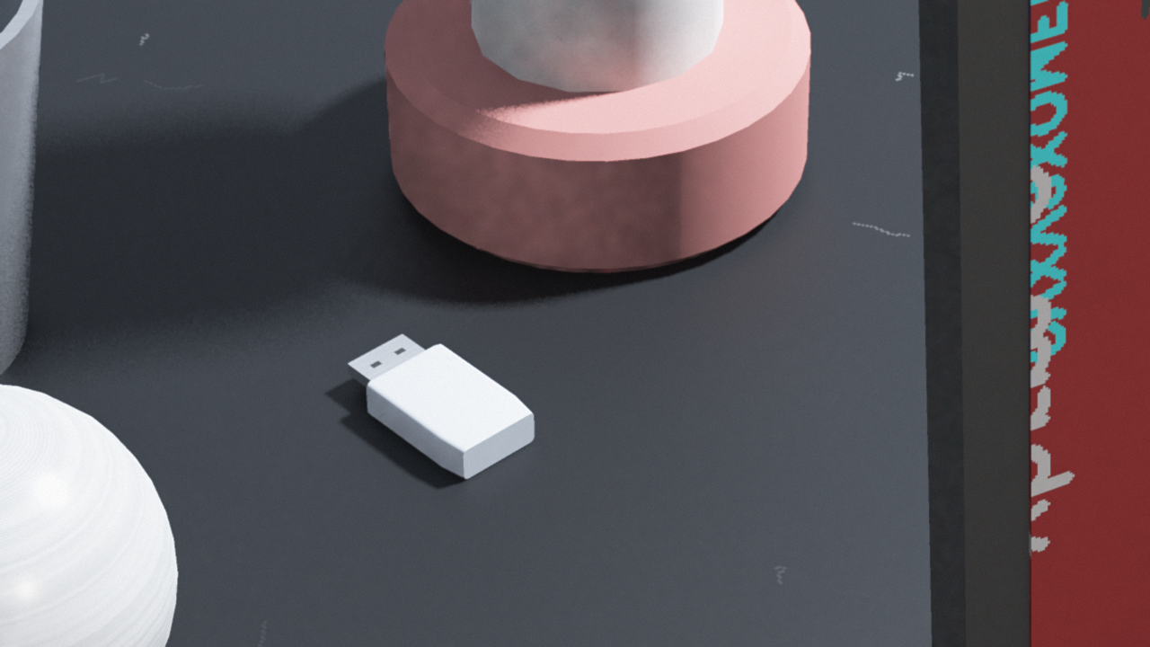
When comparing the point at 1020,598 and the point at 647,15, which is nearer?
the point at 1020,598

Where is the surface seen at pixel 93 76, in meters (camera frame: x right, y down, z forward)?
(-0.109, -0.056, 0.733)

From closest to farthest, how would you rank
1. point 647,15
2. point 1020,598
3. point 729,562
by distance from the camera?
1. point 1020,598
2. point 729,562
3. point 647,15

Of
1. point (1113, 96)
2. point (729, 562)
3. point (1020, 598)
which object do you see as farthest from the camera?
point (729, 562)

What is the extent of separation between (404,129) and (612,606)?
0.434ft

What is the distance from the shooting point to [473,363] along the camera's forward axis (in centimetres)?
64.7

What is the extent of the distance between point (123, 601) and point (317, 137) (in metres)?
0.203

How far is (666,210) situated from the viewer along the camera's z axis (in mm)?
659

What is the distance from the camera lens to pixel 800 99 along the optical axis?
67.6cm

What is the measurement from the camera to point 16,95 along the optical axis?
605mm

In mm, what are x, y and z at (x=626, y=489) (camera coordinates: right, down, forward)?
(10, 32, 616)

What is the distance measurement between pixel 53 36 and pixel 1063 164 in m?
0.425

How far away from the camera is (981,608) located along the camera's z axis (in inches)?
15.28

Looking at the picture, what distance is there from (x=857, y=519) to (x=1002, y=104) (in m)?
0.261

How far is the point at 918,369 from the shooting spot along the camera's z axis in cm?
64.4

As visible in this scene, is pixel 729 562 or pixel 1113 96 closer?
pixel 1113 96

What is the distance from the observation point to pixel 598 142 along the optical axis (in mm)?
649

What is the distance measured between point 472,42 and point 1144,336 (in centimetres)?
31.6

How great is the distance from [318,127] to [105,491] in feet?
0.651

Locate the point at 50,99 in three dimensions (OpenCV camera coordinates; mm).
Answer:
(-118, -50, 726)

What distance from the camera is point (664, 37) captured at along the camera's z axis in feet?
2.159

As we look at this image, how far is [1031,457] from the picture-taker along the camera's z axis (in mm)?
380
